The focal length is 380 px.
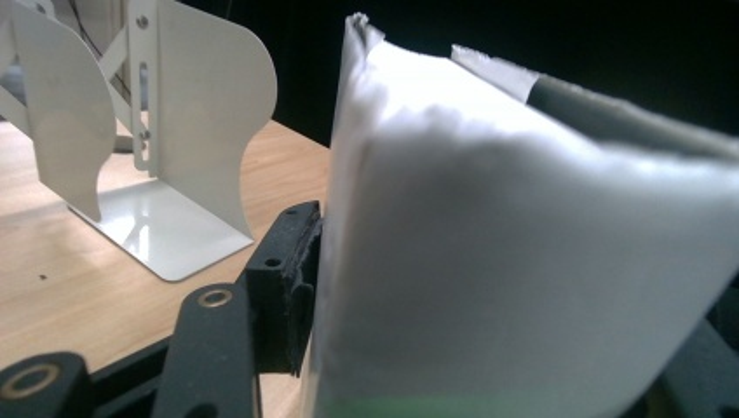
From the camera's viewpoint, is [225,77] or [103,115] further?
[225,77]

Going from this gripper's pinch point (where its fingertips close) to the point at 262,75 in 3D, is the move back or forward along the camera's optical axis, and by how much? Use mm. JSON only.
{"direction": "forward", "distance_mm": 166}

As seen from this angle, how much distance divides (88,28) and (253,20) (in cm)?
55.2

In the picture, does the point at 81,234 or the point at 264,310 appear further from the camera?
the point at 81,234

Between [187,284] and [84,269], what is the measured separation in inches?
2.71

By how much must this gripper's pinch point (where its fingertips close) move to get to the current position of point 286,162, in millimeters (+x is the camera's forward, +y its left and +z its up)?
(392, 121, 70)

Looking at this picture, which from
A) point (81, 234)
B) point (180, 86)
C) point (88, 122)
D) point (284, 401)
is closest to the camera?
point (284, 401)

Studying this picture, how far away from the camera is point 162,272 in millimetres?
281

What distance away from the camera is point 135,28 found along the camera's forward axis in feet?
0.992

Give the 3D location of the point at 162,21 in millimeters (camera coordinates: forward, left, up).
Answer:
(310, 171, 155)

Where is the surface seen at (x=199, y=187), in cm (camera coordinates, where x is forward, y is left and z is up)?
(35.5, 16.0, 2.1)

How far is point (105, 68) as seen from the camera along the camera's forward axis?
0.300 metres

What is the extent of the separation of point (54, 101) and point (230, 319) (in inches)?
10.92

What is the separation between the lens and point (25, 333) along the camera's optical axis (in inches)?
8.48

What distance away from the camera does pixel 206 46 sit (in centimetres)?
29.5

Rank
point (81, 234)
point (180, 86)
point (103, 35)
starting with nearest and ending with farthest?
point (81, 234), point (180, 86), point (103, 35)

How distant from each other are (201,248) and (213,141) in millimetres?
92

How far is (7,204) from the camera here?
0.296 metres

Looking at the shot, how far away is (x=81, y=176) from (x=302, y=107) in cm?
117.9

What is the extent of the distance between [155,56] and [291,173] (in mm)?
200

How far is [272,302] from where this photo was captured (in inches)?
2.92

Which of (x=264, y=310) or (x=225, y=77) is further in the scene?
(x=225, y=77)

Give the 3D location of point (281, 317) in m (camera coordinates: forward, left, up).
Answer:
(0.075, 0.017, -0.021)

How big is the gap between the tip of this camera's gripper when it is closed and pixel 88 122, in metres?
0.240

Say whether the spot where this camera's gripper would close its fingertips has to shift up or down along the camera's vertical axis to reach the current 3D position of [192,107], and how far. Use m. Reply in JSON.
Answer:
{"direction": "up", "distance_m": 0.096}

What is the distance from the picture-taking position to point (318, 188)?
47.1 cm

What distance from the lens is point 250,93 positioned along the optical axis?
0.290 meters
